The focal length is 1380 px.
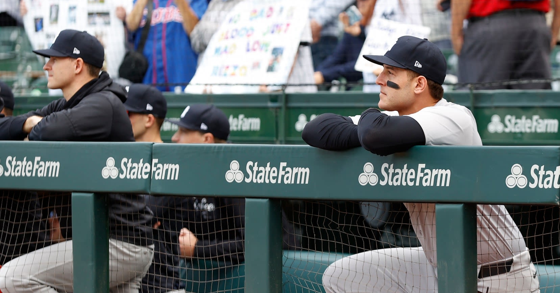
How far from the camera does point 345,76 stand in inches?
564

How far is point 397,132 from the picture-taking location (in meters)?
4.90

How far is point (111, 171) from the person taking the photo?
19.2 ft

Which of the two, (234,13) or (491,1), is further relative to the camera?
(234,13)

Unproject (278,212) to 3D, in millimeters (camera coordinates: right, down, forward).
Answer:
(-5, 264, 5520)

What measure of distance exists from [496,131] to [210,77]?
3.89 metres

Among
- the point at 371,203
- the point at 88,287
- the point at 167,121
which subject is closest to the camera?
the point at 88,287

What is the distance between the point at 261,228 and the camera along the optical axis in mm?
5415

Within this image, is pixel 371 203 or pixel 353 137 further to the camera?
pixel 371 203

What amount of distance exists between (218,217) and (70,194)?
1.51 m

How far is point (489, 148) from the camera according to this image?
15.7ft

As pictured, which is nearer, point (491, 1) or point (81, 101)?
point (81, 101)

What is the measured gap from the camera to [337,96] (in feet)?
39.5

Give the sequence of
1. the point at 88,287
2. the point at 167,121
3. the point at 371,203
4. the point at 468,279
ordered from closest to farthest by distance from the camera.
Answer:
the point at 468,279 < the point at 88,287 < the point at 371,203 < the point at 167,121

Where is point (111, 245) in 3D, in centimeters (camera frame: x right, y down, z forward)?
(-80, 47, 655)

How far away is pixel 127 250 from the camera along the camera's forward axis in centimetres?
668

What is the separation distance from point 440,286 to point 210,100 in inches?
323

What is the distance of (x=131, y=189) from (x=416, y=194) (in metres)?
1.39

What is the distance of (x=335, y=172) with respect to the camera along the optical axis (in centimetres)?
523

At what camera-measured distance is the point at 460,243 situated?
4851mm

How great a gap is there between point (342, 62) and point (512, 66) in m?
2.96

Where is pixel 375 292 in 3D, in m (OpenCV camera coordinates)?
(0.39, 0.60, 5.65)

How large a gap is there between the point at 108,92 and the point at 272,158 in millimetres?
2080
